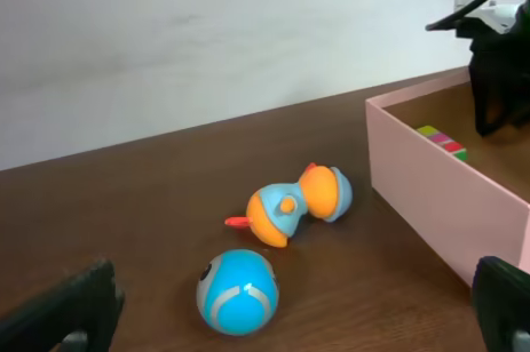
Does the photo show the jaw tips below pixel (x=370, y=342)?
No.
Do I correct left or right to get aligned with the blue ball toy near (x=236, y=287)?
The answer is left.
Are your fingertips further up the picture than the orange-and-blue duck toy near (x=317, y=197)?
No.
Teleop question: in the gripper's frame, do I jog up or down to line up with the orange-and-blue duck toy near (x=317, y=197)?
It's down.
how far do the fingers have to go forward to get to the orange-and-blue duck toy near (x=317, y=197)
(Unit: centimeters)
22.0 centimeters more.
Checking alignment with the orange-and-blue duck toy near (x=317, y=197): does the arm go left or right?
Looks like right.
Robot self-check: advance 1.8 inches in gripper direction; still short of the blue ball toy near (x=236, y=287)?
Yes
